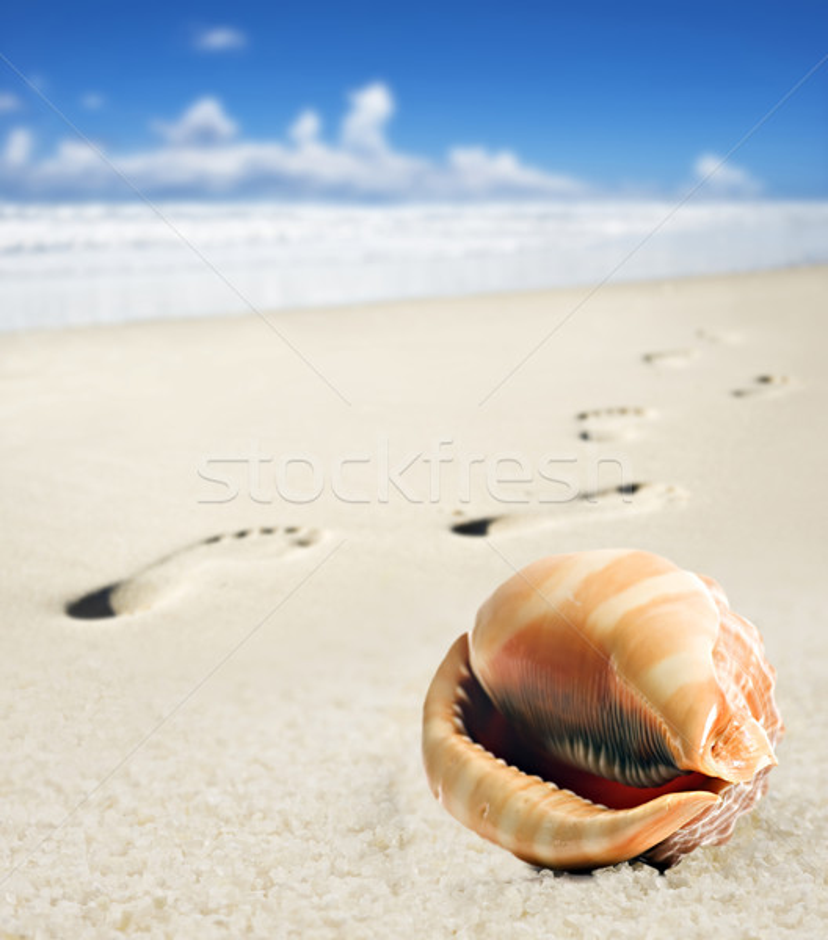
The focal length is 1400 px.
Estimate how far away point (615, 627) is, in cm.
29.7
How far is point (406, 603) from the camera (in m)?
0.41
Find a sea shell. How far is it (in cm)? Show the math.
Position in the image: (602, 713)
Endpoints: (424, 744), (772, 685)
Span in pixels = sqrt((772 - 424)^2 + (744 - 685)^2) = 353 px
Physical span: about 7.5 cm
Distance from the camera = focal length * physical span / span in pixels = 1400 * 7.5 / 353 = 29.7 cm
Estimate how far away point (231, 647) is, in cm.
38.4
